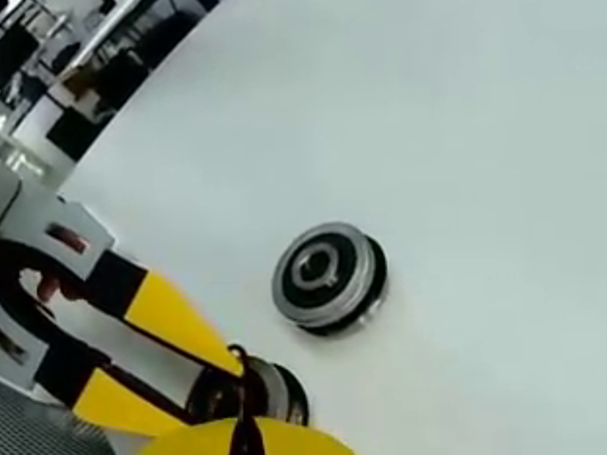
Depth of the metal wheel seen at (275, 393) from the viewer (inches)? The depth is 5.2 inches.
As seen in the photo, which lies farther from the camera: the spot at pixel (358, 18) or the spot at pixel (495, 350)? The spot at pixel (358, 18), it's more distant.
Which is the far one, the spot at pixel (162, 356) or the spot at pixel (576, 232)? The spot at pixel (162, 356) is the more distant one.
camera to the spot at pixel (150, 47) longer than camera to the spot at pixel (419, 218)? Yep
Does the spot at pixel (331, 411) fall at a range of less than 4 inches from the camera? Nope
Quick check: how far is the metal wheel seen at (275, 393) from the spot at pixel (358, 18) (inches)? About 11.2 inches, straight-line.
